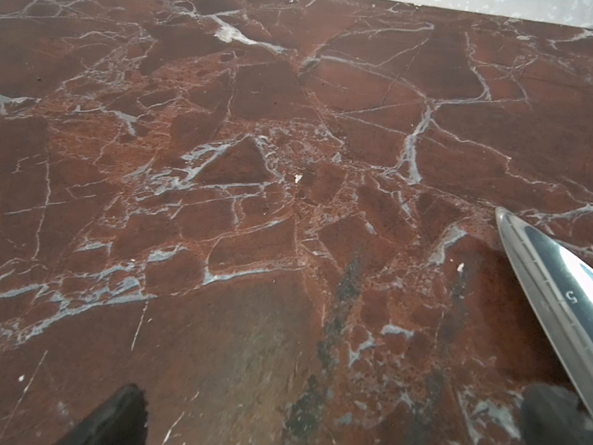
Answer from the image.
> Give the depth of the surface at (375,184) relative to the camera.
8.7 in.
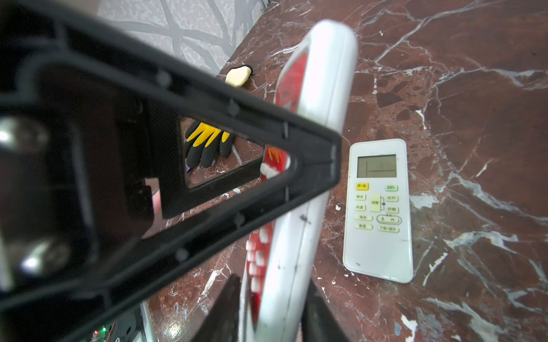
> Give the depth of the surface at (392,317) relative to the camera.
6.4 in.
